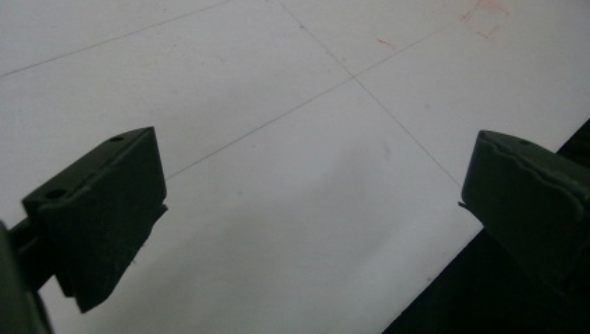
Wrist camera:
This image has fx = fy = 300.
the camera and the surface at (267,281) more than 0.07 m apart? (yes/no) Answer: Yes.
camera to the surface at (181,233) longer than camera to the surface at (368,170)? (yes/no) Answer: No.
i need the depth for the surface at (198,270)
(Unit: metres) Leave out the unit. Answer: 0.118
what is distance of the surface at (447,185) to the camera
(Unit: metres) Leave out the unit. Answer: 0.156
